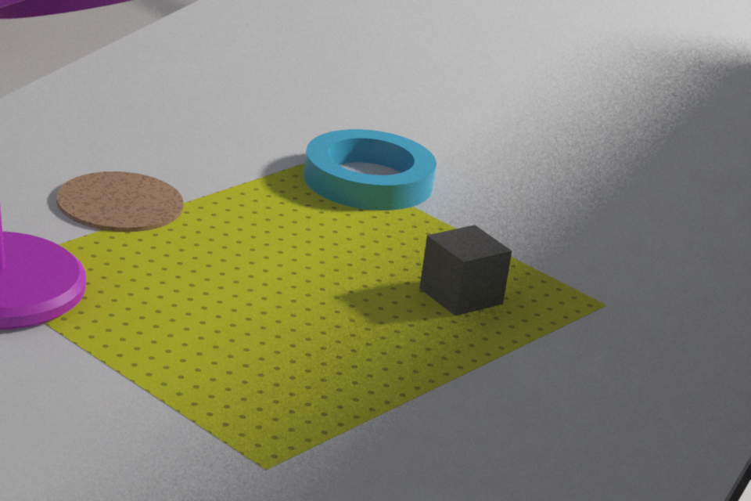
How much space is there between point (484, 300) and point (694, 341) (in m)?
0.165

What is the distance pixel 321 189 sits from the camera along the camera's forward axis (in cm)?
157.3

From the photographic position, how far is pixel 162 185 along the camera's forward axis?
1549 millimetres

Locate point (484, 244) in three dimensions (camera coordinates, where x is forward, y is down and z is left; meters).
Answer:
(1.423, -0.005, -0.085)

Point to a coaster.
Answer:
(120, 201)

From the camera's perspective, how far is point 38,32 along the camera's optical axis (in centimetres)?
437.8

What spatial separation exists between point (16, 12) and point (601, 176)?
0.663 metres

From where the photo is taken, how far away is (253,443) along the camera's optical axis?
1.227 meters

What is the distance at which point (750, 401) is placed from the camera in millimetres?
1353

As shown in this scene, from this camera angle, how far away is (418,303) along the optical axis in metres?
1.426

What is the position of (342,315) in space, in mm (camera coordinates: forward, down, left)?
(1396, 49, 25)

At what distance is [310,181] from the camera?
5.196 ft

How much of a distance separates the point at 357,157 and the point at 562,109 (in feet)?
0.888

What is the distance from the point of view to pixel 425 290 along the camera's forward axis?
1442 mm

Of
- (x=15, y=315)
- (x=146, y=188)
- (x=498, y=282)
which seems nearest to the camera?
(x=15, y=315)

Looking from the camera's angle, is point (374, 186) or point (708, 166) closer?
point (374, 186)

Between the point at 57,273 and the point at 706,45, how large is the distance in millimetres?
928

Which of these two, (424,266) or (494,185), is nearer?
(424,266)
